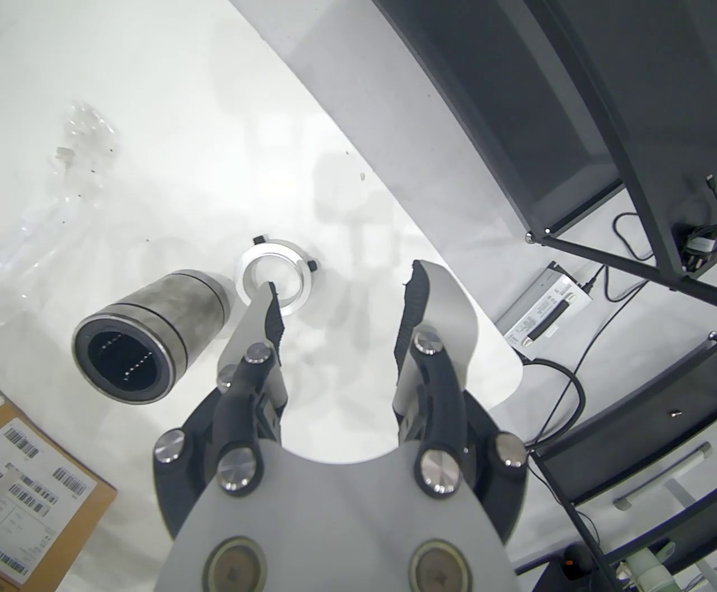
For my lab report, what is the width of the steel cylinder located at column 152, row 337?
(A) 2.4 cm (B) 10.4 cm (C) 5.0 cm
C
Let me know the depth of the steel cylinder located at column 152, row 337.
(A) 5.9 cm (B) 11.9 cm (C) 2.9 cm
B
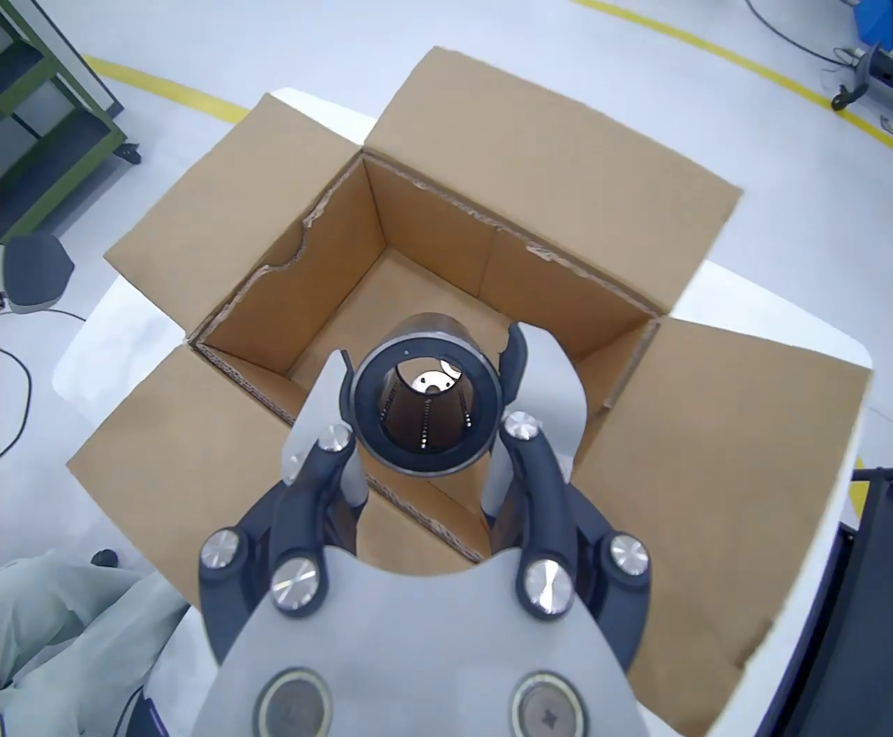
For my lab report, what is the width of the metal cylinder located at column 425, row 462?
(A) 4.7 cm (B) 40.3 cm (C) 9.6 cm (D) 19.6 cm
A
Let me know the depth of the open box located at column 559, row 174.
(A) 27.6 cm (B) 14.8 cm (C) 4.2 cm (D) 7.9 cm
A
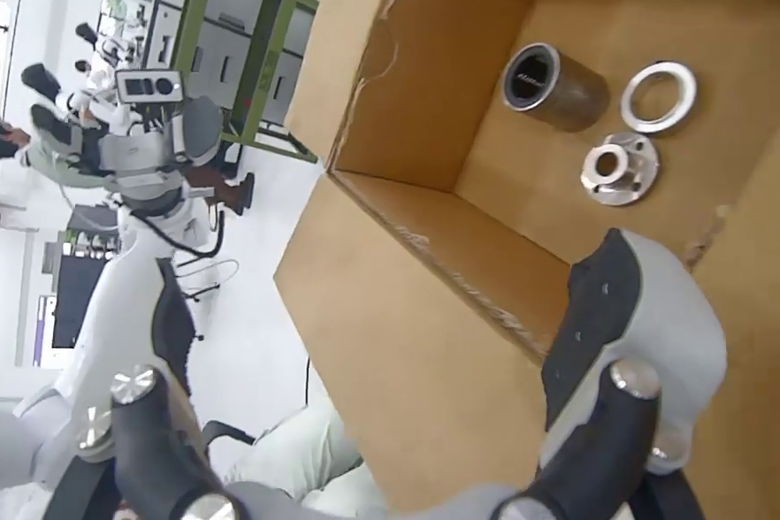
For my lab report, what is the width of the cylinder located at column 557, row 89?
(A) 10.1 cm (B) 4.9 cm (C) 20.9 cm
B
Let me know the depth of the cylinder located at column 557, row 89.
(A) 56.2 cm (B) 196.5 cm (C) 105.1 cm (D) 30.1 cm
D
